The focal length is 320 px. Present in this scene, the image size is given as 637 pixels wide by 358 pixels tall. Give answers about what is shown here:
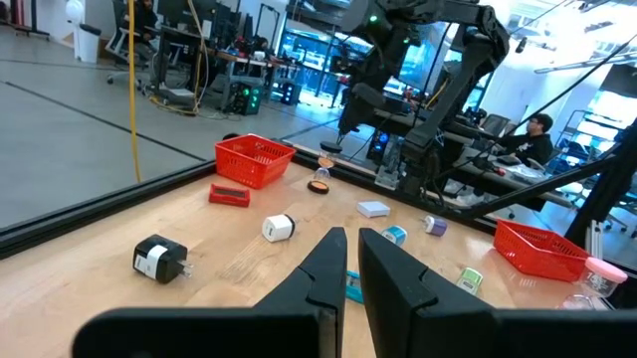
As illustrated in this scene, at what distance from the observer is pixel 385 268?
7.7cm

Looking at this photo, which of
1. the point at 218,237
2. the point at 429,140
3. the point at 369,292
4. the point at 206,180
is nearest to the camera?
the point at 369,292

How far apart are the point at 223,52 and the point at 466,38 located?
3.73 metres

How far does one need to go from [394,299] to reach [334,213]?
0.51 metres

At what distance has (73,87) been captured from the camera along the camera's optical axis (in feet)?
12.16

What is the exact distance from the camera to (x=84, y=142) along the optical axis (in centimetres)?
255.7

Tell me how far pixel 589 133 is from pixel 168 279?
4.75m

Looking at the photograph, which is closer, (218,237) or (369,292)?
(369,292)

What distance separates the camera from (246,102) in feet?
14.43

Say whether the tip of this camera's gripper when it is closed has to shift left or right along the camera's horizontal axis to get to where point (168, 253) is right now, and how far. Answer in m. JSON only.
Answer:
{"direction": "left", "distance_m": 0.156}

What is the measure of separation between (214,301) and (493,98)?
4605 mm

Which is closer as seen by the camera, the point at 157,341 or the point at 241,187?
the point at 157,341

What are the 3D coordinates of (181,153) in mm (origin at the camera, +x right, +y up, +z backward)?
(-1249, 263, -2884)

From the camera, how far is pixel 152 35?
3.82 m

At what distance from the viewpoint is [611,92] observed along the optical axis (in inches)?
144.07

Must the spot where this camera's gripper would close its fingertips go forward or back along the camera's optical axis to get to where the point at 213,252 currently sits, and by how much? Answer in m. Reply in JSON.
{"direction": "forward", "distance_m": 0.273}

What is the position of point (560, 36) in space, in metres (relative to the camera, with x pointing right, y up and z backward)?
(2.774, 1.698, -3.693)

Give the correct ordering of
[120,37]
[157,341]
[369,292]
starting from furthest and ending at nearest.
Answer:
[120,37] > [369,292] > [157,341]

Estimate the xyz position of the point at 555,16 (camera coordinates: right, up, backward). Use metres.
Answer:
(2.688, 1.908, -3.654)

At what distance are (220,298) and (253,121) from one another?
4.30 meters

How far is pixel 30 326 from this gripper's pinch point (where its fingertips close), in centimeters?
27.4

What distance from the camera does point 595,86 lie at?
12.223ft

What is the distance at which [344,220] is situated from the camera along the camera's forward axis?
567 millimetres

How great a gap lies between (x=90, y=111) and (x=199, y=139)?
1.08 m

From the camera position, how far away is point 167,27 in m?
3.57

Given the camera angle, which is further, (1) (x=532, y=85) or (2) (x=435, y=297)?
(1) (x=532, y=85)

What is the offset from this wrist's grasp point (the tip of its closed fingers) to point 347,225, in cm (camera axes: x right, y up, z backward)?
(3.6, -5.3, -44.5)
